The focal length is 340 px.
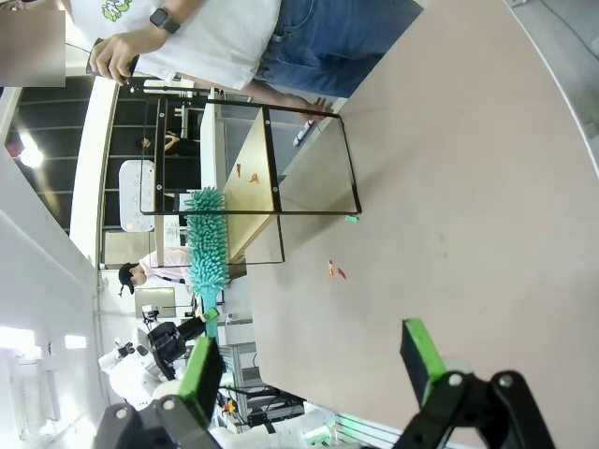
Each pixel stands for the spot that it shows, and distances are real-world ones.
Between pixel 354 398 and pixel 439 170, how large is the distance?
0.457 meters

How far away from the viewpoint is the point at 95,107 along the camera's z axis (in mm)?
5574

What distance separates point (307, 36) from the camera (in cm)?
68.4

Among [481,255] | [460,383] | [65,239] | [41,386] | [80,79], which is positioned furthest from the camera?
[80,79]

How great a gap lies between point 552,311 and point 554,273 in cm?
3.8

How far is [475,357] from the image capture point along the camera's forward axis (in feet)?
1.143

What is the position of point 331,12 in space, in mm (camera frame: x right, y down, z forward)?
(71, -493, 643)

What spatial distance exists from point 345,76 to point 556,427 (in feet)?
2.740

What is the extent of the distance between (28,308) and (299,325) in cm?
313.4

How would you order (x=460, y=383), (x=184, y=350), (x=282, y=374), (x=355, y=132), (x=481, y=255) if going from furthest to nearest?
1. (x=282, y=374)
2. (x=184, y=350)
3. (x=355, y=132)
4. (x=481, y=255)
5. (x=460, y=383)

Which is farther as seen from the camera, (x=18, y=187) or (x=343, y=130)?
(x=18, y=187)

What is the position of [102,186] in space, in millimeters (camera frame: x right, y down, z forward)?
(-3739, -851, 5567)

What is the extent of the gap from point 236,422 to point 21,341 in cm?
208.0

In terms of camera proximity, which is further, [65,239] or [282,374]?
[65,239]

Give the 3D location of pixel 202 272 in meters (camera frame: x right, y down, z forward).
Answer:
(-0.235, 0.099, 0.785)

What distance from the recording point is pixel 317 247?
2.420 feet

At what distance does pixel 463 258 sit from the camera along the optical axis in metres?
0.374

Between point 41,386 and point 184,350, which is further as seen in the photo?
point 41,386

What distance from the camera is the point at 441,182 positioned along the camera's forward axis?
16.00 inches

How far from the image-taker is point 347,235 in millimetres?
623

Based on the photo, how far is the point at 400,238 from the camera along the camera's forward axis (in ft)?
1.591

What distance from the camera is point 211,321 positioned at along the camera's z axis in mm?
763

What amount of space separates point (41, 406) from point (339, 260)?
11.126ft
